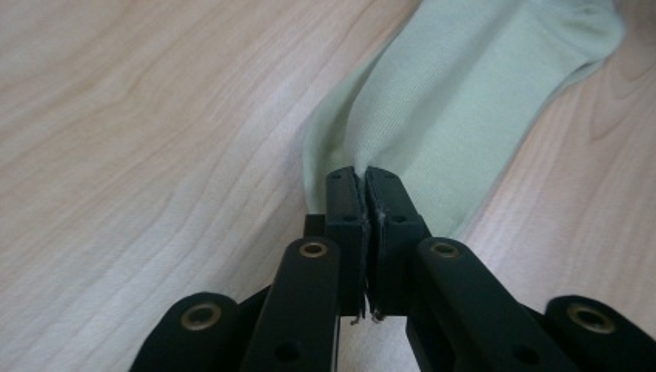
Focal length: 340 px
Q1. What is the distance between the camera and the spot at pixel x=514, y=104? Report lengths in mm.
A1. roughly 153 mm

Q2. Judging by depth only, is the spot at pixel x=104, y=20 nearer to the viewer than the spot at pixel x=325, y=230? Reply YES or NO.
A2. NO

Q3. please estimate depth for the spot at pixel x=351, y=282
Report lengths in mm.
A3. roughly 79 mm

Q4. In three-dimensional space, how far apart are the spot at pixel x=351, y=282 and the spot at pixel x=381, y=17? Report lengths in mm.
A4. roughly 145 mm

